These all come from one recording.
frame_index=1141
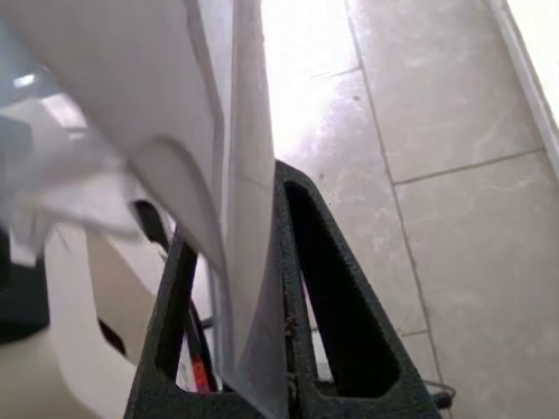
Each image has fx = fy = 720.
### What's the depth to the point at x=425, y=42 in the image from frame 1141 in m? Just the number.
1.56

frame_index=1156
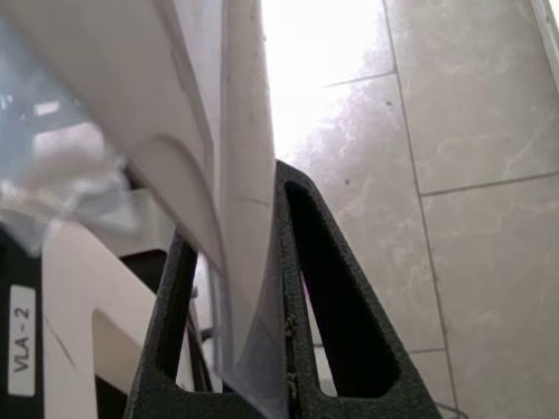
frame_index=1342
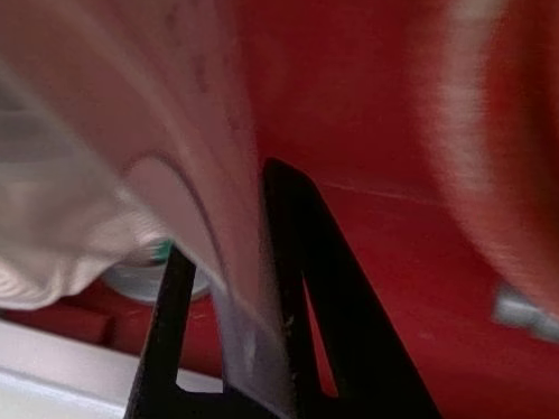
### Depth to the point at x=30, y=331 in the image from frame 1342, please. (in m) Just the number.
0.41

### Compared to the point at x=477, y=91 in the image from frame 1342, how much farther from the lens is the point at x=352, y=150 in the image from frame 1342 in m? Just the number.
0.31

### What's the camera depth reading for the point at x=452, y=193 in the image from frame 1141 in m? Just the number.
1.41

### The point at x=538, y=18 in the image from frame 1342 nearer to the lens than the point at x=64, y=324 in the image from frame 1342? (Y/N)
Y

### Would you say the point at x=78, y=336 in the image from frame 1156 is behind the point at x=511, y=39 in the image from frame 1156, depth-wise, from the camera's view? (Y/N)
N

